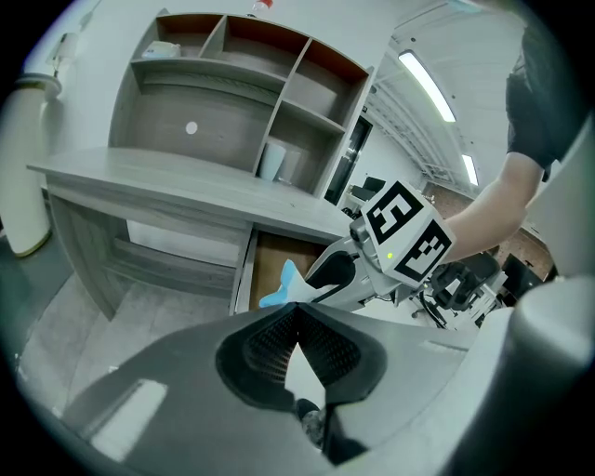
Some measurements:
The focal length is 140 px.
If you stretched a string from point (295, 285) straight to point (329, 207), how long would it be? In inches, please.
Approximately 13.6 in.
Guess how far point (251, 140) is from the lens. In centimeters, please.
Approximately 47.9 cm.
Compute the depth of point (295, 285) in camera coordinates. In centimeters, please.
Approximately 17.3 cm.
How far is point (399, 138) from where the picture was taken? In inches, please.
Approximately 109.6 in.
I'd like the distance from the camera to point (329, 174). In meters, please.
Approximately 0.510 m.
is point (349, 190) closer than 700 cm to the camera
Yes.
